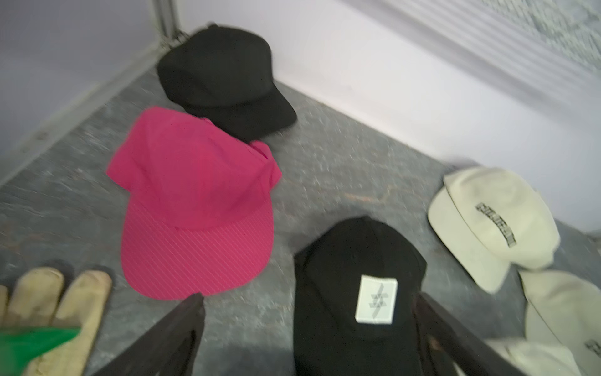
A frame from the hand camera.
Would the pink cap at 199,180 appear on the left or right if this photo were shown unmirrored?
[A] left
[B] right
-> [A]
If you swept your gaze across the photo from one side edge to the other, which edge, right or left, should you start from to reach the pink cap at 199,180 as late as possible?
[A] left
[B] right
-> [B]
